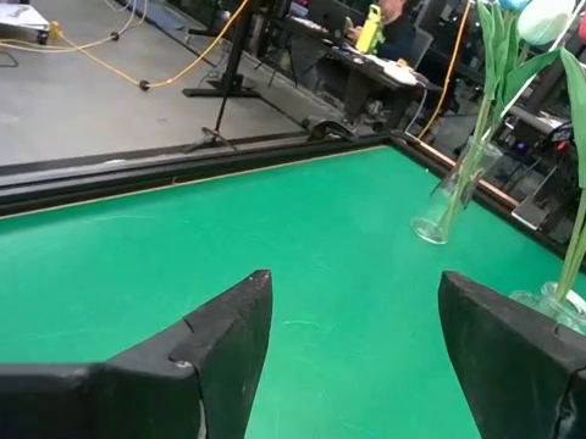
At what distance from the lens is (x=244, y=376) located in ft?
0.268

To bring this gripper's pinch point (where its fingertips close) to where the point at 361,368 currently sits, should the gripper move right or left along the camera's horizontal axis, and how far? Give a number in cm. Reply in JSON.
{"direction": "right", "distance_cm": 4.0}

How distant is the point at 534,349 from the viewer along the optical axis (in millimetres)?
64

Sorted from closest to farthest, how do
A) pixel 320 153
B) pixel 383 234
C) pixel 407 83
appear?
pixel 383 234 < pixel 320 153 < pixel 407 83

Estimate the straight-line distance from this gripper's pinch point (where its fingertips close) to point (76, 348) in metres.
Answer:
0.220

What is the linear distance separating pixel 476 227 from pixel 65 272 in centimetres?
58.1

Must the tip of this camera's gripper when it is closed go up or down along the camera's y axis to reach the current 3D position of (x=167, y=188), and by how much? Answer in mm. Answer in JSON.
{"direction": "up", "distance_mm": 53}

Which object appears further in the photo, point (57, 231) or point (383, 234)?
point (383, 234)

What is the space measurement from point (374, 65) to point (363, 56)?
151mm

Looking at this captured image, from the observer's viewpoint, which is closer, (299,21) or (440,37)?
(299,21)

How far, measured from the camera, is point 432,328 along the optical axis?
15.28 inches

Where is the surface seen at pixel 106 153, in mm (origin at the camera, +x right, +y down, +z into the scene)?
(-893, -319, 1949)

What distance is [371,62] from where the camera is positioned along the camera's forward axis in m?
2.154

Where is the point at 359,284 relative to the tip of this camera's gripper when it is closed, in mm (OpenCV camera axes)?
(53, 47, 296)

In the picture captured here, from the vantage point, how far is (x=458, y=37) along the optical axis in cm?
307.2

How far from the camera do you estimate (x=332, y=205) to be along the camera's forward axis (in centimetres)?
52.1

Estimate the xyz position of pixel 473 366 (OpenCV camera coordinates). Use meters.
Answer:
(0.040, 0.033, 0.085)

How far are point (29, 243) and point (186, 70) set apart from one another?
10.646ft

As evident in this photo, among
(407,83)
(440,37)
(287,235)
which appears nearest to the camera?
(287,235)

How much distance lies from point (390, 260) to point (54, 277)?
33.3 cm

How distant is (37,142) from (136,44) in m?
1.853

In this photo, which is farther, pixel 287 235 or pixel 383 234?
pixel 383 234

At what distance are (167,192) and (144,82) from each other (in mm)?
2685

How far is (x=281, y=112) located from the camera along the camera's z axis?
3.245m

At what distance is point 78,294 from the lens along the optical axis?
0.940ft

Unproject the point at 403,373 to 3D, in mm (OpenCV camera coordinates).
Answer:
(93, 131, 327)

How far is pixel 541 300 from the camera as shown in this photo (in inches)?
12.76
